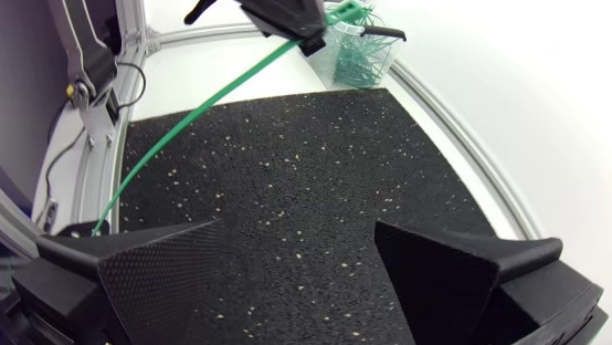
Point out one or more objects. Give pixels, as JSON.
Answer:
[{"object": "transparent bin", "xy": [359, 50]}]

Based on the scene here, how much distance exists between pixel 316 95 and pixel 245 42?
330 millimetres

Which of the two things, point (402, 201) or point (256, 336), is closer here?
point (256, 336)

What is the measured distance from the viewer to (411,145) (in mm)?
467

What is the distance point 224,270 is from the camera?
0.277m

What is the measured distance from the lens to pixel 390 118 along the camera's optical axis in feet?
1.665

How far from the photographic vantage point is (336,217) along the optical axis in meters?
0.347

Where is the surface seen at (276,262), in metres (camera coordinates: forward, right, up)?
(0.295, -0.036, -0.111)

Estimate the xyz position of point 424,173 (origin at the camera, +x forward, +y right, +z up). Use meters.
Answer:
(0.426, 0.218, -0.003)

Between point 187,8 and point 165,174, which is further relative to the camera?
point 187,8

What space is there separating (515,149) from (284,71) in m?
0.570

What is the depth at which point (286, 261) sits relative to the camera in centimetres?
29.8

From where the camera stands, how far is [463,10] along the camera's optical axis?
0.408 m

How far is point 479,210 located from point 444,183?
0.094 m

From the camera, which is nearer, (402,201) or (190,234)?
(190,234)

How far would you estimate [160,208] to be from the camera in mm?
308

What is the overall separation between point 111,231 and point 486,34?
2.504 feet

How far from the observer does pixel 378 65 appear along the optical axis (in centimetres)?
52.2
